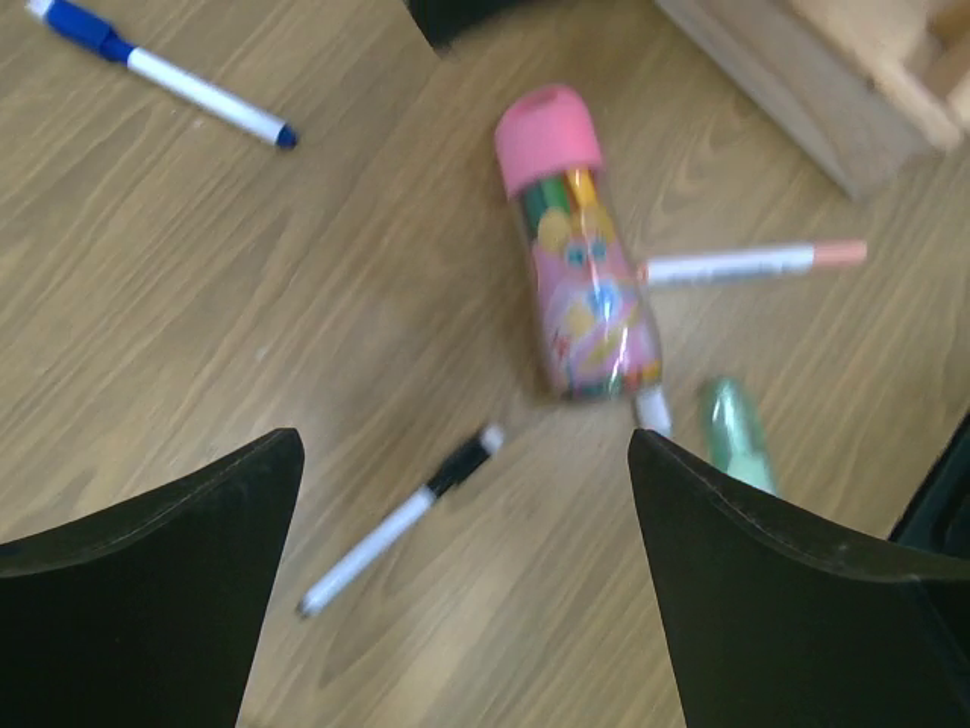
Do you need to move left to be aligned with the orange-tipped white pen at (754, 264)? No
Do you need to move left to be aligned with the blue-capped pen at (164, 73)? Yes
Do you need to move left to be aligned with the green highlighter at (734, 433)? No
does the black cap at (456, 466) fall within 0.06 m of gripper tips No
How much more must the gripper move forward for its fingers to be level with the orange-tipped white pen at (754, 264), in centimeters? About 14.0 cm
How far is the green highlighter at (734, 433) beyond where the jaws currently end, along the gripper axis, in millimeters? About 72 mm
